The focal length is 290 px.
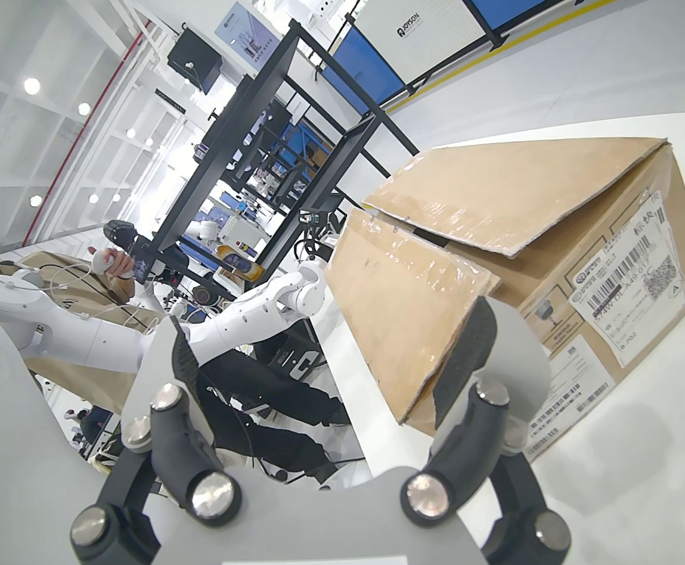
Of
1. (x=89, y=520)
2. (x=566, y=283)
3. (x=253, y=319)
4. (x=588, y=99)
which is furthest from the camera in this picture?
(x=588, y=99)

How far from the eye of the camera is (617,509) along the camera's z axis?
0.200m

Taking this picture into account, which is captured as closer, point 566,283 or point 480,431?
point 480,431

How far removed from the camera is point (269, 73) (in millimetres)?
793

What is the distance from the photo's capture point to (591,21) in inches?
62.05

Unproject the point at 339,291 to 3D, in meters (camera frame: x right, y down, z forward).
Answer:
(-0.008, 0.017, 0.378)

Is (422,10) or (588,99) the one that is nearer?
(588,99)

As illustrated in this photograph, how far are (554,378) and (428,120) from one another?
3040 mm

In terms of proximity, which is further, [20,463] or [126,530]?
[20,463]

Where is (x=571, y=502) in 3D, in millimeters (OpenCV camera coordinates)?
(189, 183, 225)

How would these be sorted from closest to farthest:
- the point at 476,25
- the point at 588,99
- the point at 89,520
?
the point at 89,520, the point at 588,99, the point at 476,25

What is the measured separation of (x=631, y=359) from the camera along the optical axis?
23.0 cm

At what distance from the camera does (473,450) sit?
64mm

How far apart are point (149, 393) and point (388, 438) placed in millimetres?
381

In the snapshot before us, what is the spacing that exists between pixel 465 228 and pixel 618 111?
1579 millimetres

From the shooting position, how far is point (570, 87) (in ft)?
4.794

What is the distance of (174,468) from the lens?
6.1 centimetres

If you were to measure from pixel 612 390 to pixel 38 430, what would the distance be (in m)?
0.612

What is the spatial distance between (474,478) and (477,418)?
0.043 ft

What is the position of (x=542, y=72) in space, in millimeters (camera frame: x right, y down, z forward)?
(1234, -1291, 1721)

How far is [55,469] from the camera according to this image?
0.307m

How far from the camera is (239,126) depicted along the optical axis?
2.886 feet

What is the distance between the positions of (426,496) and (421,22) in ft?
11.900
